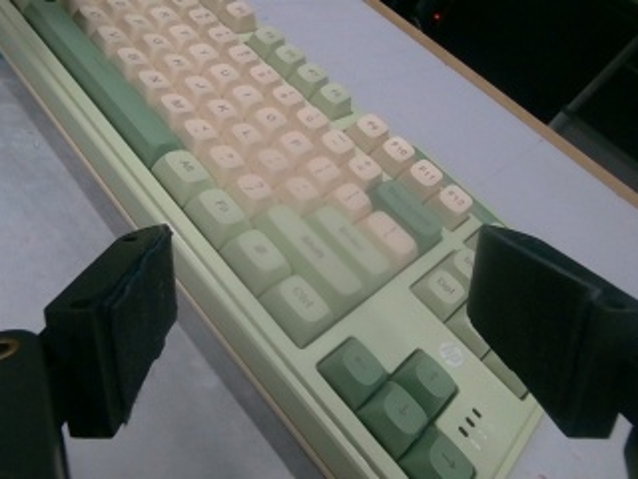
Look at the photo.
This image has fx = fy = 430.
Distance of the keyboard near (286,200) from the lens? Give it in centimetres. 18.2 centimetres from the camera.
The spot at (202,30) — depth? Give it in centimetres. 23.6 centimetres or so.
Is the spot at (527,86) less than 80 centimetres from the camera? No.
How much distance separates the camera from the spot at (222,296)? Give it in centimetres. Depth: 14.9 centimetres.
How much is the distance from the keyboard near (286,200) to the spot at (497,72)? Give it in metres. Looks like 1.750 metres.
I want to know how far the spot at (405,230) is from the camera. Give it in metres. Somewhere near 0.195 metres.
